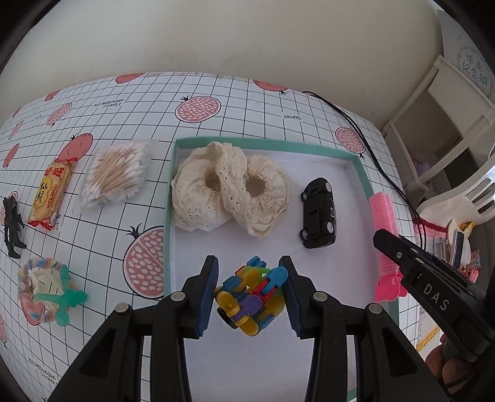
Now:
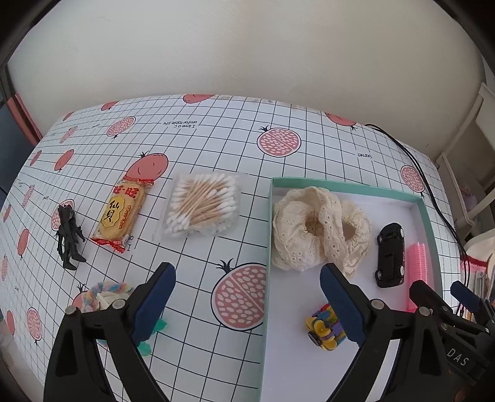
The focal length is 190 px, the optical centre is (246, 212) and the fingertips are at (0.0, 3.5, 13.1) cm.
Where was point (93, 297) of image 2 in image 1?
[25, 274]
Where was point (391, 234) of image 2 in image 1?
[316, 190]
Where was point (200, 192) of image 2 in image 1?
[110, 161]
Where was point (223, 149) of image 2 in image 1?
[142, 121]
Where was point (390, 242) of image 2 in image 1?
[315, 198]
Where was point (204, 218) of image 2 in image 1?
[113, 186]
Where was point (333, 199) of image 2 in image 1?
[232, 151]
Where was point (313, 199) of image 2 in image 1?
[216, 155]
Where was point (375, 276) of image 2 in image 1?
[300, 236]
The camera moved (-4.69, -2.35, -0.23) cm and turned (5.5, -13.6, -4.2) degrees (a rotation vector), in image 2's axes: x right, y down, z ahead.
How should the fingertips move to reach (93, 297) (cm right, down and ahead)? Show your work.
Match in image 1: (25, 274)
Lens distortion: too large to triangulate
Estimated depth: about 13.6 cm
Right of the camera: about -16.2 cm
Down from the camera: about 8.9 cm
From the fingertips = (right, down, depth) - fingertips = (-16.2, 8.9, 13.6) - (0.0, 3.5, 13.1) = (-16.2, 5.4, 0.5) cm
Between the fingers? no
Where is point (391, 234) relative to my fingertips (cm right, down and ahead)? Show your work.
Match in image 1: (316, 190)
Lens distortion: too large to triangulate
Estimated depth: about 16.1 cm
Right of the camera: about 15.7 cm
Down from the camera: about 2.4 cm
From the fingertips = (right, down, depth) - fingertips = (15.7, 2.4, 16.1) - (0.0, 3.5, 13.1) = (15.7, -1.1, 3.0) cm
Between the fingers? no
